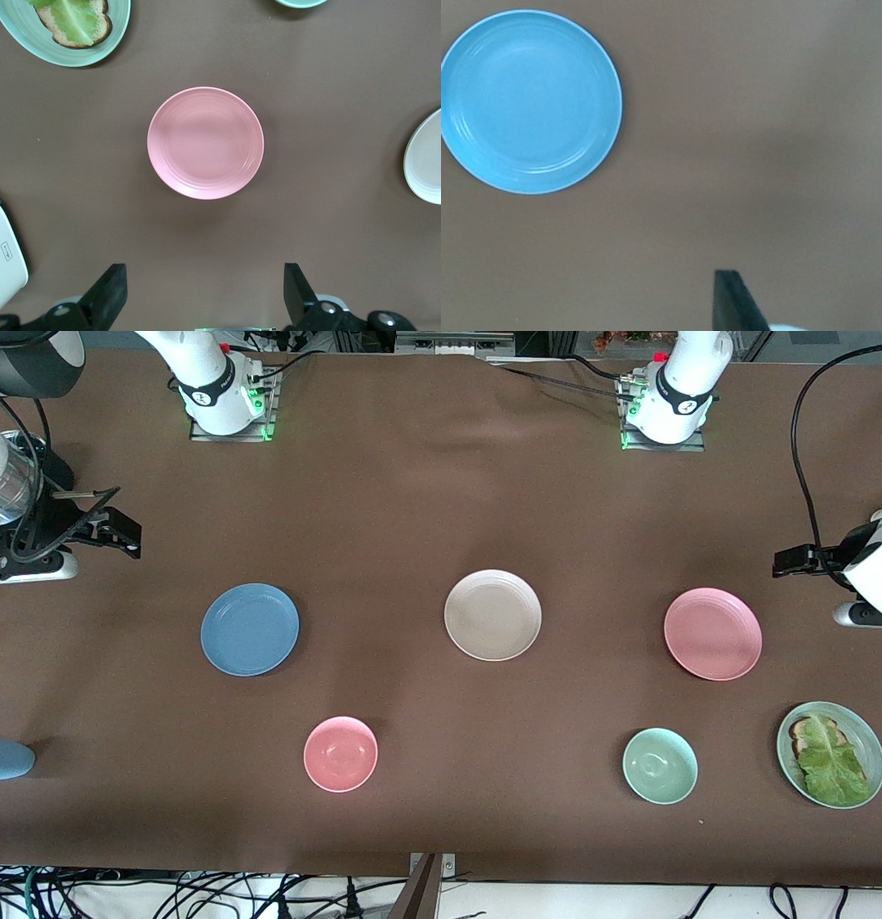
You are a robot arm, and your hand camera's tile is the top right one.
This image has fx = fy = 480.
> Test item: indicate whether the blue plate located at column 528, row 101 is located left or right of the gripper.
left
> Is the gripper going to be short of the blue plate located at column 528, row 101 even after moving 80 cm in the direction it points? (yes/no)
no
